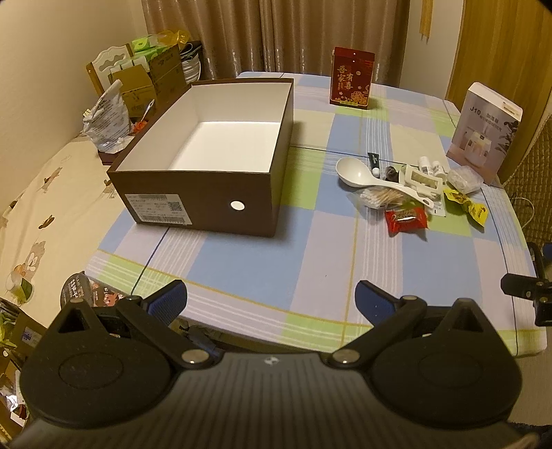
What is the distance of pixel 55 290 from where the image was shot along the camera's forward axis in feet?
2.052

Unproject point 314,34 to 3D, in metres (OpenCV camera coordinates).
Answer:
(0.281, -1.221, 1.362)

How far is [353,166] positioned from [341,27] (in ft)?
4.663

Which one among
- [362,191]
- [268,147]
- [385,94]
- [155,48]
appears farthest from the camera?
[155,48]

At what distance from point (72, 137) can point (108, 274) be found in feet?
5.237

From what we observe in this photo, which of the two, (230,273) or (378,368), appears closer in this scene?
(378,368)

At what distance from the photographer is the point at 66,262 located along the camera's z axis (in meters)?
0.702

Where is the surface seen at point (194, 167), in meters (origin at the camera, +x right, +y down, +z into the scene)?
(-0.159, -0.108, 0.508)

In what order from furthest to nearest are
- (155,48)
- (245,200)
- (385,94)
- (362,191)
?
(155,48)
(385,94)
(362,191)
(245,200)

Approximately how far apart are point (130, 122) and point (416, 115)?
4.211 feet

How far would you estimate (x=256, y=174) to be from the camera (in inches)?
11.71

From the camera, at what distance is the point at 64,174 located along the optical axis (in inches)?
41.43

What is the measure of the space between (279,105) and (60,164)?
54.61 inches

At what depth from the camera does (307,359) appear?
6.0 centimetres

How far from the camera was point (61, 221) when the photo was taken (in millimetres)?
835

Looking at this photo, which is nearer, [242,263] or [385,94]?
[242,263]

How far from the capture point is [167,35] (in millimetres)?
1242

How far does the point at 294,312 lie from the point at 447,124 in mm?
713

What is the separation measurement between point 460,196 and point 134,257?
1.939 feet

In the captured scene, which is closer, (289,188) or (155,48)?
(289,188)

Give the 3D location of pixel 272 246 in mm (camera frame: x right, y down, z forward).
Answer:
(1, 39, 379)

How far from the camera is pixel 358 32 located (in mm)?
1264

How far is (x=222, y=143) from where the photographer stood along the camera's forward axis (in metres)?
0.558
